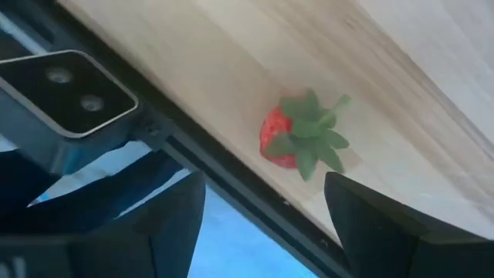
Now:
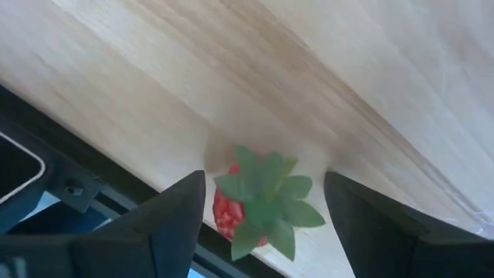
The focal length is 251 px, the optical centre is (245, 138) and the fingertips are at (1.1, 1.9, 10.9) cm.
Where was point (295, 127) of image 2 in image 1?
[345, 80]
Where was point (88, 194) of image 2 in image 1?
[162, 134]
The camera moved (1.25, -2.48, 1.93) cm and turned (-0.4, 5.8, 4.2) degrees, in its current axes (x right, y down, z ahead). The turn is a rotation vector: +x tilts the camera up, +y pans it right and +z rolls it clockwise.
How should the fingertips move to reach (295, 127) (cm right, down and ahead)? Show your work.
Same point in image 1: (345, 80)
Lens distortion: small
Without the rotation = (345, 80) rotated by (0.4, -5.8, -4.2) degrees = (312, 74)
Shift in y = 74 − 127 = -53 px
Pixels from centre = 74 − 138 = -64 px
Depth = (focal length × move down − pixels from centre × move ahead) / shift = (251 × (-2.48) − (-64) × 1.93) / (-53) = (-622.48 − (-123.52)) / (-53) = -498.96 / (-53) = 9.4 cm
Right of the camera = (x − centre x) × depth / focal length = (295 − 245) × 9.4 / 251 = 1.9 cm
Down from the camera = (y − centre y) × depth / focal length = (127 − 138) × 9.4 / 251 = -0.4 cm
From the fingertips = (right, down, depth) − fingertips = (1.9, -0.4, 9.4) − (1.1, 1.9, 10.9) = (0.8, -2.3, -1.5) cm
Between the fingers? no
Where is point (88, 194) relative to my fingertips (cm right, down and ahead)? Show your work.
Same point in image 1: (162, 134)
Lens distortion: small
Without the rotation = (162, 134) rotated by (0.4, -5.8, -4.2) degrees = (133, 139)
Shift in y = 139 − 194 = -55 px
Pixels from centre = 139 − 138 = 1 px
Depth = (focal length × move down − pixels from centre × move ahead) / shift = (251 × (-2.48) − 1 × 1.93) / (-55) = (-622.48 − 1.93) / (-55) = -624.41 / (-55) = 11.4 cm
Right of the camera = (x − centre x) × depth / focal length = (88 − 245) × 11.4 / 251 = -7.1 cm
Down from the camera = (y − centre y) × depth / focal length = (194 − 138) × 11.4 / 251 = 2.5 cm
From the fingertips = (right, down, depth) − fingertips = (-7.1, 2.5, 11.4) − (1.1, 1.9, 10.9) = (-8.2, 0.6, 0.5) cm
Between the fingers? no
